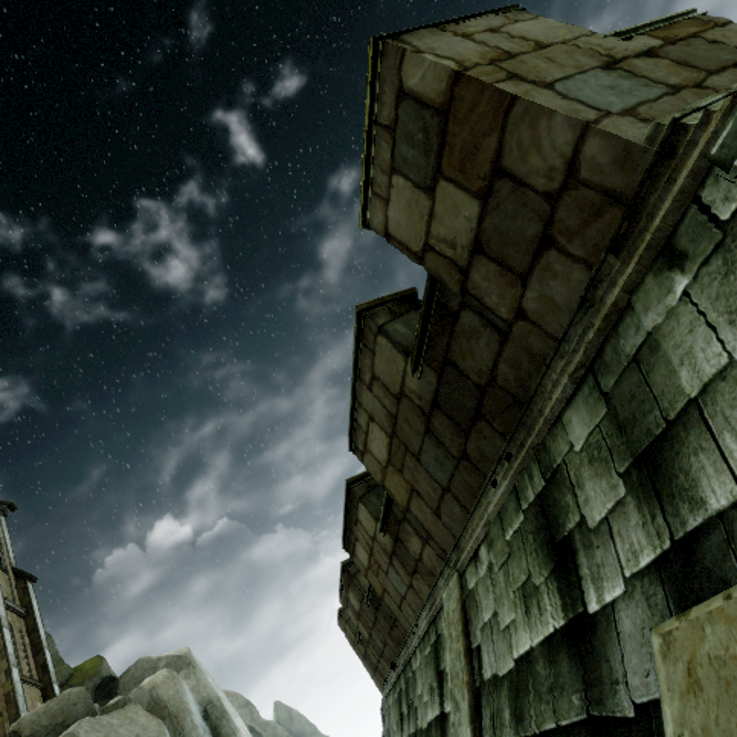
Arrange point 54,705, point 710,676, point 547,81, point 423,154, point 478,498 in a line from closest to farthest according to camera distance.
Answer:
point 710,676 → point 547,81 → point 423,154 → point 478,498 → point 54,705

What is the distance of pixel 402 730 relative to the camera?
902 cm

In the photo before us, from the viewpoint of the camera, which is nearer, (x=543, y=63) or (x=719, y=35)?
(x=543, y=63)

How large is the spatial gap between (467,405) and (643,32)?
2748 millimetres

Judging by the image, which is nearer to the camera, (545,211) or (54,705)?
(545,211)

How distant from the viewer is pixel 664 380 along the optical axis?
6.58ft

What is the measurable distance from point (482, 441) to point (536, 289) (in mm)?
1603

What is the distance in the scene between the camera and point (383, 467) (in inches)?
238

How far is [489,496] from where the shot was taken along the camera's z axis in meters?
4.30

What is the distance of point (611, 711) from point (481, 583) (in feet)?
6.91

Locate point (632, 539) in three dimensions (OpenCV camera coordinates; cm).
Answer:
(109, 70, 223)

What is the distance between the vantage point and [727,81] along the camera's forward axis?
8.42ft

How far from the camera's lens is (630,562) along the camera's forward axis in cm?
223

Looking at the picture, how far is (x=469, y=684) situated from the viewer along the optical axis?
4541 mm

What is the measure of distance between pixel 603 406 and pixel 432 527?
3650 millimetres

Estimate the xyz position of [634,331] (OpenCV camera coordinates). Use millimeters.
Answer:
(1113, -170, 2167)

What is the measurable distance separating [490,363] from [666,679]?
1.98m

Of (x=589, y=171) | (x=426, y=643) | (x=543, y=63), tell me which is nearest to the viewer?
(x=589, y=171)

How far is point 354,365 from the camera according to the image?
17.5 feet

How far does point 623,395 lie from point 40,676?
29695mm

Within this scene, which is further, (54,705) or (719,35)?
(54,705)

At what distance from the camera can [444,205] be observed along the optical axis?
3.08 metres

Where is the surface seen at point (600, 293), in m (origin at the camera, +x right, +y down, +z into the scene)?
(1.14, -0.39, 2.51)
